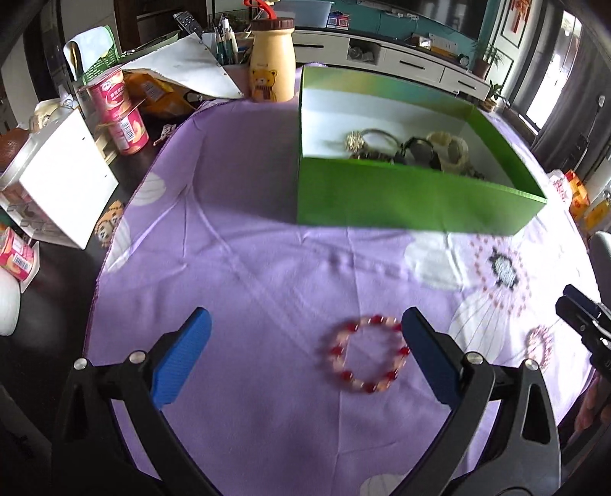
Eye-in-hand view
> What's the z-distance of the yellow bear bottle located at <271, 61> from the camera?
About 25.7 centimetres.
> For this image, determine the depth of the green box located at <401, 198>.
It's 16.4 centimetres away.
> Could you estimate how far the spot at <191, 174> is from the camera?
It's roughly 22.1 centimetres from the lens.
